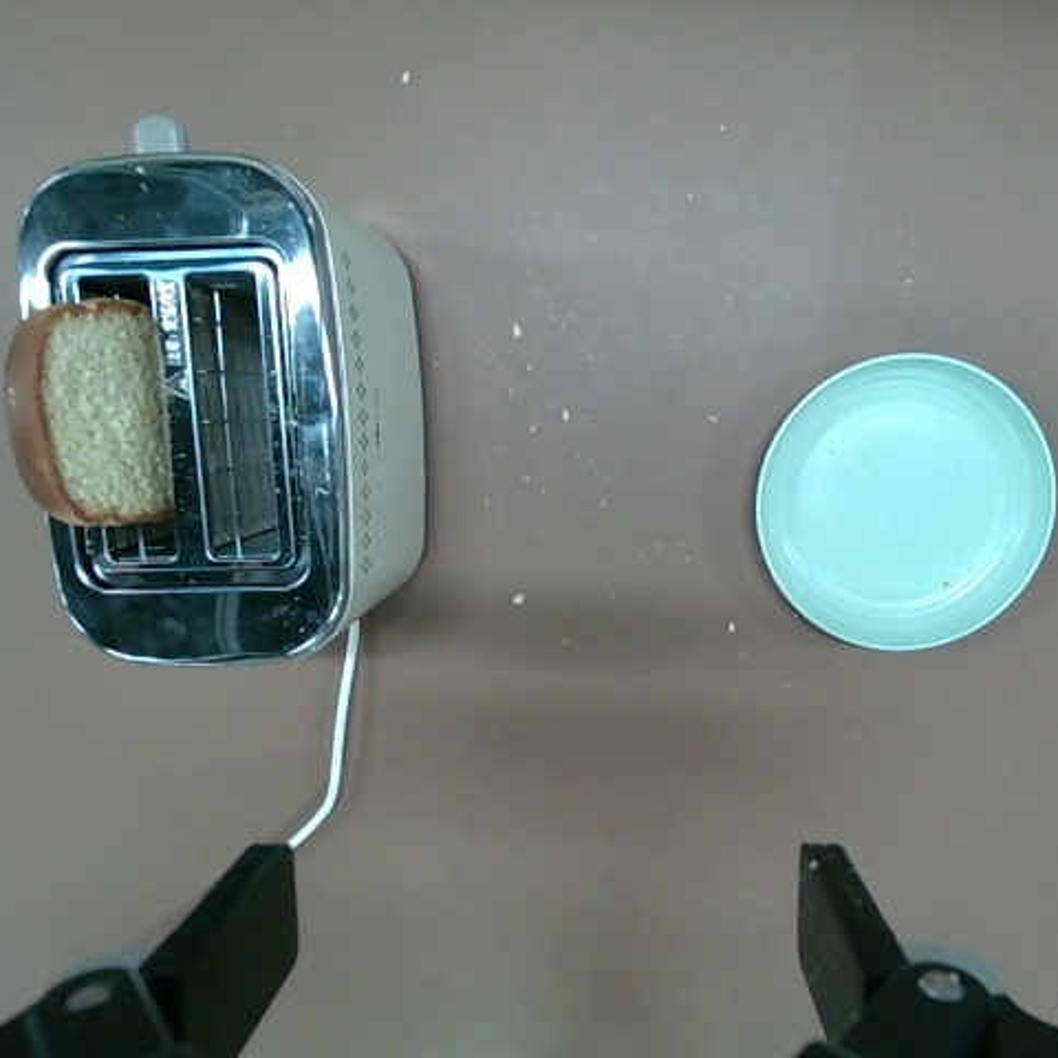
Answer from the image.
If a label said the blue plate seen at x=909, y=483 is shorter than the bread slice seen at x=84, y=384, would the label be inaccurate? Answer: yes
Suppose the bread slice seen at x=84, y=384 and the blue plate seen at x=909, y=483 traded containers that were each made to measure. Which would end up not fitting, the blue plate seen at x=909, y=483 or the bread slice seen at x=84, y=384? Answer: the blue plate
